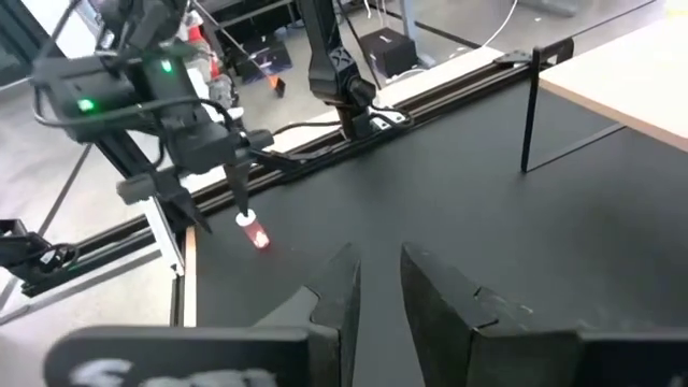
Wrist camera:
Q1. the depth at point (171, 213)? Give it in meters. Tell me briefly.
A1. From where the picture was taken, point (171, 213) is about 0.583 m away.

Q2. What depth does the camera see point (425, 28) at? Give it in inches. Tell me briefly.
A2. In this image, the depth of point (425, 28) is roughly 126.9 in.

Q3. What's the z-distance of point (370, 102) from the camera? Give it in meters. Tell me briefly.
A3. Relative to the camera, point (370, 102) sits at a depth of 0.600 m.

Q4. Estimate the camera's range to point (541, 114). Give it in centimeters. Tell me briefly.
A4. Point (541, 114) has a depth from the camera of 57.1 cm.

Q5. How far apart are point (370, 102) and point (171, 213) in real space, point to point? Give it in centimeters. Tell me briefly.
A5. In the real scene, point (370, 102) and point (171, 213) are separated by 38.7 cm, point to point.

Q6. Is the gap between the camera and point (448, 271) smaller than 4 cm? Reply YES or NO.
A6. NO.

